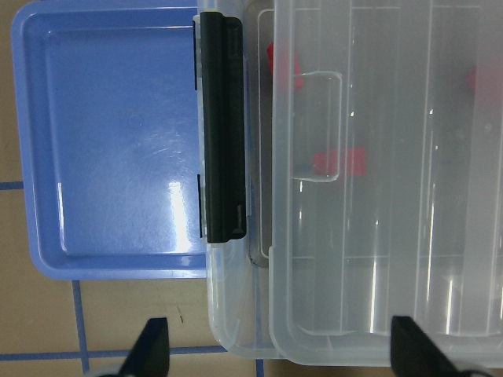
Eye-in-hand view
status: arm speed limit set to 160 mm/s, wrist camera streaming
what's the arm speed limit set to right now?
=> It's set to 160 mm/s.
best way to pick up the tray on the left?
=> Grip it by its raised rim and keep it level, after making sure nothing is resting on its edge.
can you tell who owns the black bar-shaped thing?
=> No, the photo doesn't show who it belongs to.
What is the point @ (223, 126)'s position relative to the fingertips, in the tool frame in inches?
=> Left 1.4 inches, up 3.7 inches, forward 5.4 inches.
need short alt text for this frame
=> Top-down view of a blue tray beside a black bar and clear, ribbed plastic with red bits showing through, on a tan surface with blue lines.
